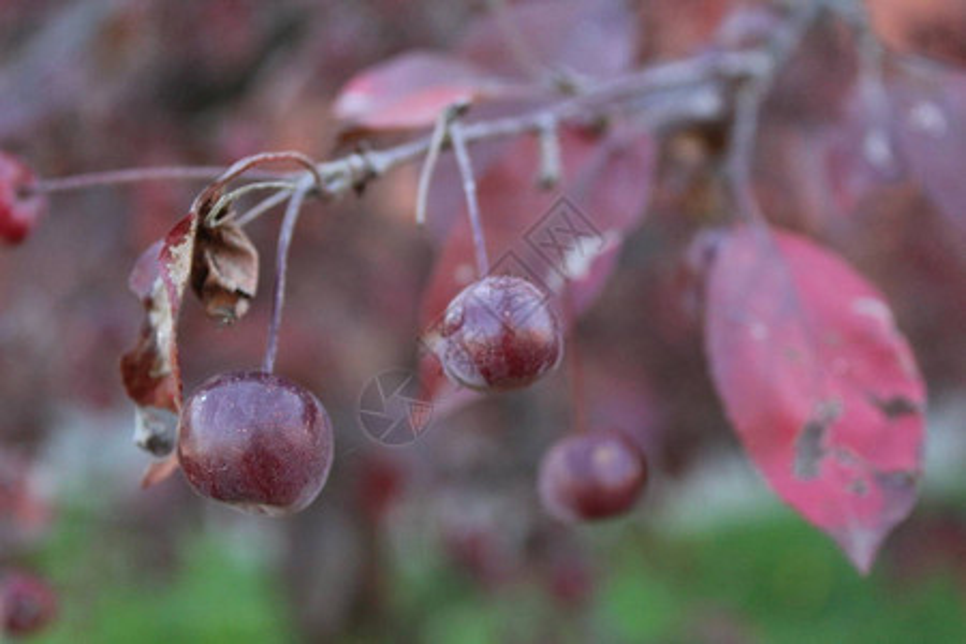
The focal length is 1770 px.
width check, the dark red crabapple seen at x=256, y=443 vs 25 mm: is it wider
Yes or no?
no

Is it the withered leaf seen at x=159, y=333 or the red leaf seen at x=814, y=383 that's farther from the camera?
the red leaf

